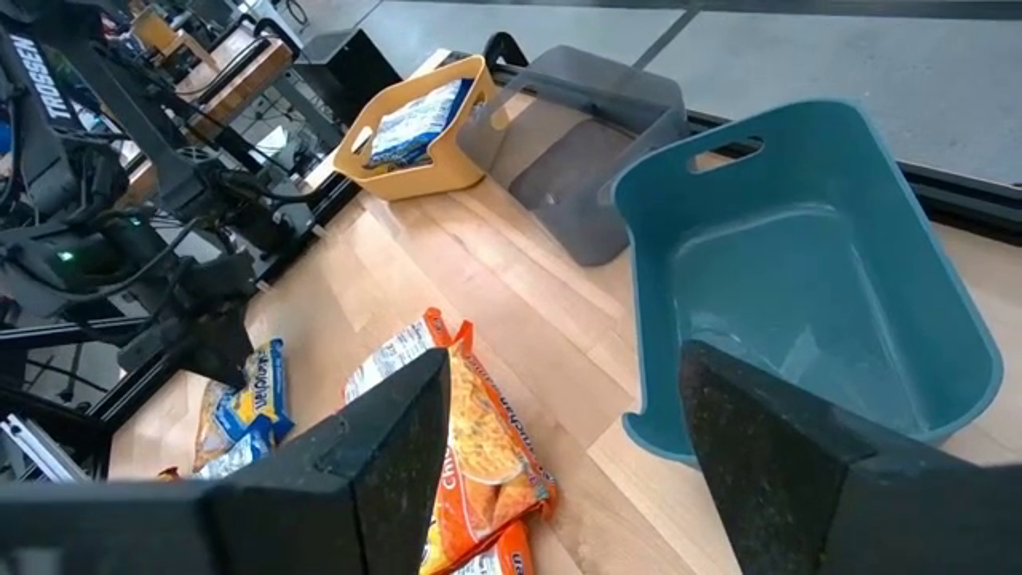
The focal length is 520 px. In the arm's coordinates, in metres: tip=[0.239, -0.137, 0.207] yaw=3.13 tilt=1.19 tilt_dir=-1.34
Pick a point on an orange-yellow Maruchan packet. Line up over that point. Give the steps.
Orange-yellow Maruchan packet: at (495, 486)
Where the gripper would land: below the picture
Gap right in the picture: about -0.129 m
Gap up in the picture: about 0.070 m
Picture right, in the arm's axes = (cos(yaw), sin(yaw)) = (cos(3.13), sin(3.13)) = (-1.000, 0.012)
Picture up, in the arm's axes = (-sin(yaw), cos(yaw)) = (-0.012, -1.000)
Move = gap right * picture right + gap up * picture up = -0.129 * (-1.000, 0.012) + 0.070 * (-0.012, -1.000) = (0.128, -0.072) m
Target = tip + move = (0.239, -0.137) + (0.128, -0.072) = (0.367, -0.209) m
Distance to move = sqrt(0.128^2 + (-0.072)^2) = 0.147 m
Lined up before the move (within 0.02 m)? 0.147 >= 0.02, so no
